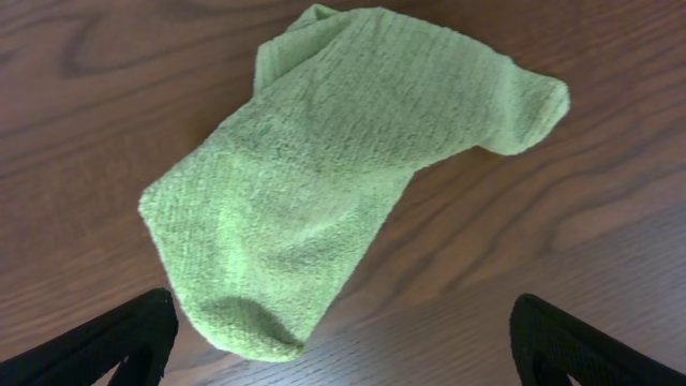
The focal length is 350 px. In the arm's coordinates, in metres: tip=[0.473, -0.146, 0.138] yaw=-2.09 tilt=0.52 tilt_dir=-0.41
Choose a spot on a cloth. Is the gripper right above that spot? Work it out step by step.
Cloth: at (387, 92)
Where the gripper would land: (352, 264)
Gap right in the image ≈ 0.020 m
Gap up in the image ≈ 0.099 m
Image right, in the arm's axes = (cos(yaw), sin(yaw)) = (cos(-2.09), sin(-2.09)) = (-0.496, -0.868)
Image up, in the arm's axes = (-sin(yaw), cos(yaw)) = (0.868, -0.496)
Move = gap right × image right + gap up × image up = 0.020 × (-0.496, -0.868) + 0.099 × (0.868, -0.496) = (0.076, -0.066) m
Target = tip + move = (0.473, -0.146) + (0.076, -0.066) = (0.549, -0.212) m
Length of the move = √(0.076² + (-0.066)²) = 0.101 m
Lined up (within 0.02 m)? 0.101 ≥ 0.02, so no
